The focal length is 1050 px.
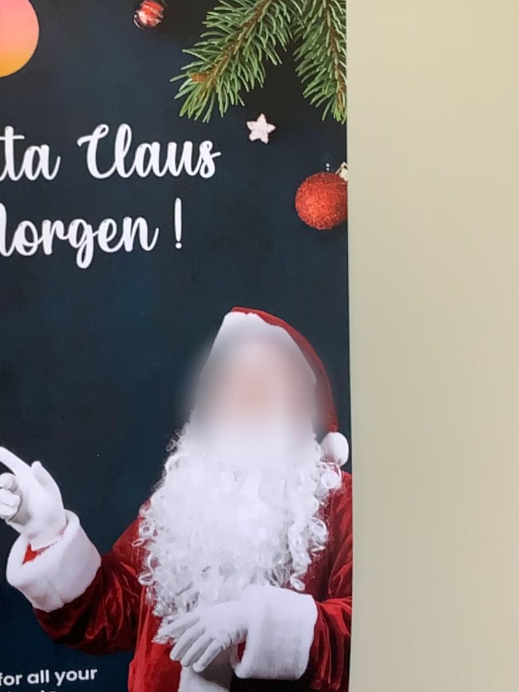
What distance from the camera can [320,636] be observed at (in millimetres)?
491

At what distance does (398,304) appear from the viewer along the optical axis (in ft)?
1.54

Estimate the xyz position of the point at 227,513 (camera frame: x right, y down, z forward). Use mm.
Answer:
(-14, 73, 468)

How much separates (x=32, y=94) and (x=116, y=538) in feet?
0.63

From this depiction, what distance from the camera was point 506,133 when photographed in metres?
0.46

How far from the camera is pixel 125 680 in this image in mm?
483

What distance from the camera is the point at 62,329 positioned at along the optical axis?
43 centimetres

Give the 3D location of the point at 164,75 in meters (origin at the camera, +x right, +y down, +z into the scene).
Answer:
(-0.04, -0.11, 0.42)

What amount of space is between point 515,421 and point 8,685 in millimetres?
255

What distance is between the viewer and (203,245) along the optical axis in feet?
1.45

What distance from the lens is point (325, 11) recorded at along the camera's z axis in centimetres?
43

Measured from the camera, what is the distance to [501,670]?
520mm

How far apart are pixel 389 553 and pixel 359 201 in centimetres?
16

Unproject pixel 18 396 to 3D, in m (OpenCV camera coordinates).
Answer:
(-0.10, 0.02, 0.44)

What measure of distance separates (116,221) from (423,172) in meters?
0.14

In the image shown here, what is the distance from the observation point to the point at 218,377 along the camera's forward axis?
46 cm

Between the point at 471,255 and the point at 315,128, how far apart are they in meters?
0.09
